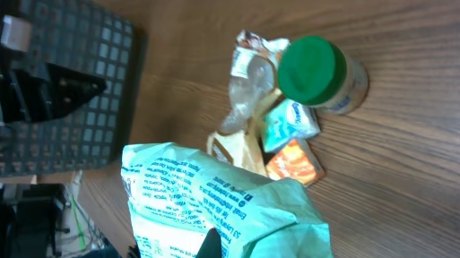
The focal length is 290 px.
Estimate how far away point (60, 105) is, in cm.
35.7
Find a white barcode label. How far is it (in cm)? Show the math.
Pixel: (243, 55)
Endpoints: (239, 76), (245, 49)
Apparent size = sqrt((245 - 239)^2 + (76 - 49)^2) = 28 px
Actual size ≈ 3.6 cm
Distance from the camera = focal length * actual size / apparent size = 290 * 3.6 / 28 = 37.3 cm
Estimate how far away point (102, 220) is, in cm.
76.3
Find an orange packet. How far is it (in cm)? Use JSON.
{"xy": [295, 165], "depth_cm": 34.4}
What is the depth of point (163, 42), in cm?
63.1
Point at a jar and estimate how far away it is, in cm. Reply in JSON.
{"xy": [323, 78], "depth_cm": 26.6}
